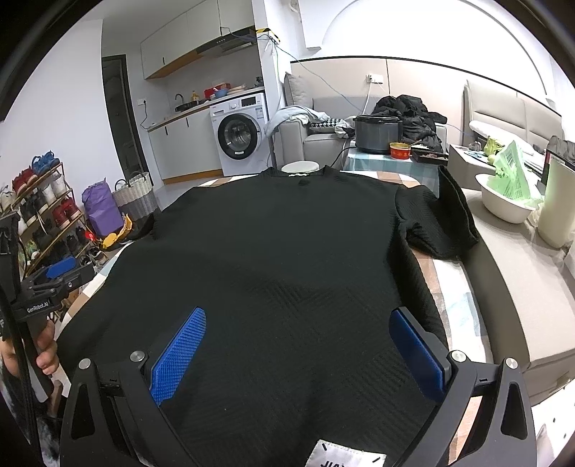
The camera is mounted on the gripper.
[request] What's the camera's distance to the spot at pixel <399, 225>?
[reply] I'd say 311 millimetres.
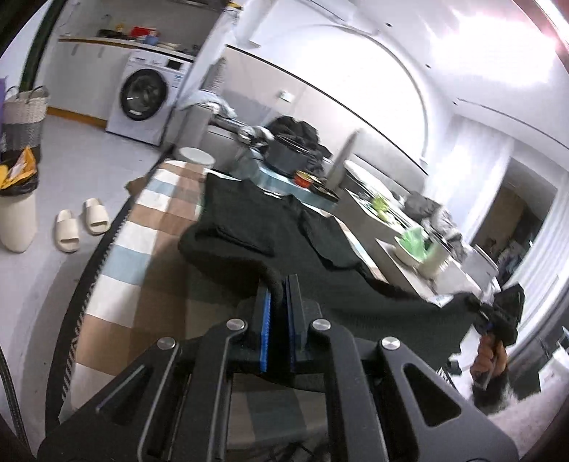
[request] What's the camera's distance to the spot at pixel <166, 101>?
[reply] I'd say 1684 millimetres.
